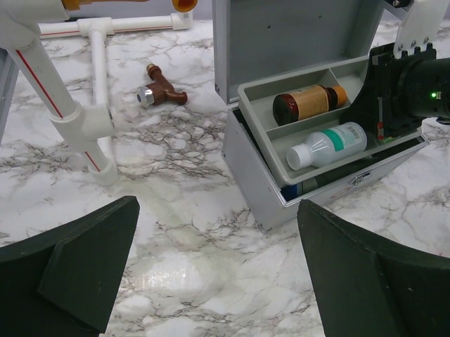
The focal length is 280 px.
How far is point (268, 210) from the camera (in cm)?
37.2
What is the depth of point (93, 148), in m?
0.343
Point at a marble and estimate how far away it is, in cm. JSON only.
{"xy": [205, 275], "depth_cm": 38.9}
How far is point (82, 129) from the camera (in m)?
0.306
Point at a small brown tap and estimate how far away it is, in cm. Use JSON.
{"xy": [159, 91], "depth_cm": 50.2}
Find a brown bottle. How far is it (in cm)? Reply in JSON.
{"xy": [299, 105], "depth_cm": 34.7}
